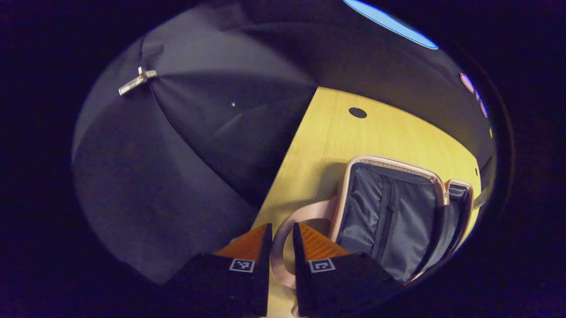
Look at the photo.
farthest of the point at [360, 124] and the point at [280, 200]	the point at [360, 124]
camera range gap the point at [322, 167] over the point at [324, 260]	18 centimeters
range the point at [303, 236] to the point at [360, 124]	32 centimeters
sensor-to-point at [304, 199] distance	21 centimeters
true distance the point at [324, 260] to the point at [304, 199]	15 centimeters
the point at [303, 236] distance to camera	11 centimeters
the point at [346, 141]–the point at [280, 200] distance	19 centimeters
distance camera to the point at [346, 141]	27 centimeters
